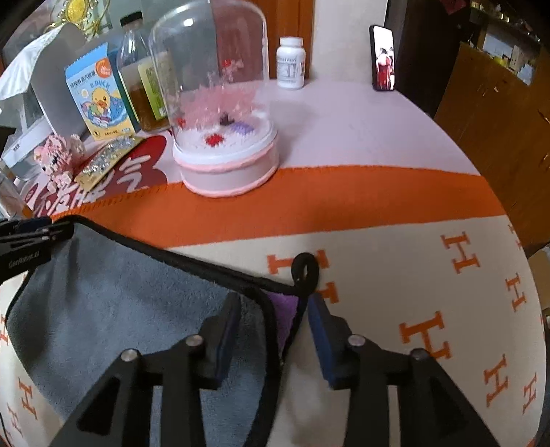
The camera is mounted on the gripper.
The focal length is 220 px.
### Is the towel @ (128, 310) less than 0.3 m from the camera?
Yes.

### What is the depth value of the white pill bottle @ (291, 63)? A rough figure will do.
0.31 m.

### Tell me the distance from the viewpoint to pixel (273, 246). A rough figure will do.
0.17 m.

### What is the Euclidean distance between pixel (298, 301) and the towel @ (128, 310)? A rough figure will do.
0.13 m.

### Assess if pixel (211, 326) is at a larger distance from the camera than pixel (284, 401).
No.

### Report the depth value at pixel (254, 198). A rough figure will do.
0.20 m.

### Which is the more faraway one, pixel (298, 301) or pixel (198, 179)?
Pixel (198, 179).

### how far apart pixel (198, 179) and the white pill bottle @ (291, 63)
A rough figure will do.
0.29 m.

